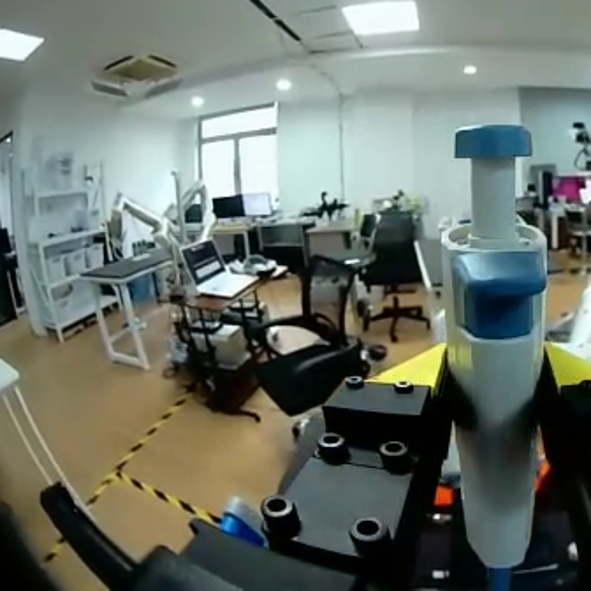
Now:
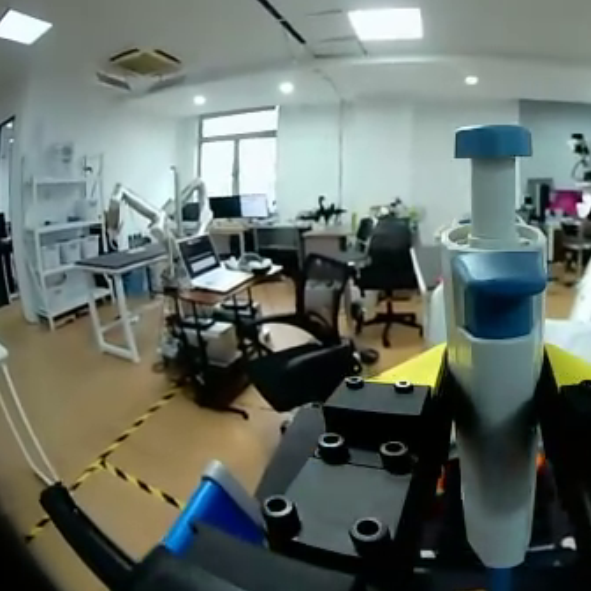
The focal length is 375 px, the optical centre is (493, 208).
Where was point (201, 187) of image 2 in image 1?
[202, 190]
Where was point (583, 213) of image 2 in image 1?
[586, 199]
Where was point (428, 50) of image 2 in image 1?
[425, 41]
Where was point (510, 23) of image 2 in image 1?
[507, 12]
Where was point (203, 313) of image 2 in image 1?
[210, 318]
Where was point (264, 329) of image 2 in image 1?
[272, 330]
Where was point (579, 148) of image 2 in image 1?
[580, 138]
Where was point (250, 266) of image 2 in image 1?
[255, 269]
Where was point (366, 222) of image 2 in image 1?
[369, 218]
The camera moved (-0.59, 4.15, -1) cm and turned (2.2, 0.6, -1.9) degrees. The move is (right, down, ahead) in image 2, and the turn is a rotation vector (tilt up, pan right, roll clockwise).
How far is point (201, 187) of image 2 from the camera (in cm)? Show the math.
Match in image 1: (202, 190)
Lens distortion: too large to triangulate
Estimated depth ≈ 255.3 cm
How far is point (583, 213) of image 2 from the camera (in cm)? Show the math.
Match in image 1: (586, 199)
Lens distortion: small
Without the rotation = (586, 199) rotated by (-2.2, -0.6, 1.9) degrees = (582, 216)
Shift in y = 216 − 213 = 3 px, too small to triangulate
Estimated depth ≈ 538.6 cm
